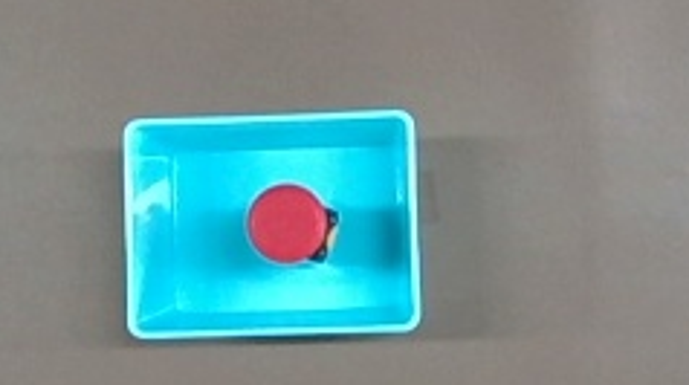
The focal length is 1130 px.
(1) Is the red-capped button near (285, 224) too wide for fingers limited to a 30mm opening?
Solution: yep
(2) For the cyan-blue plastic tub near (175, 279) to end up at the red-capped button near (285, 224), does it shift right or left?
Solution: right
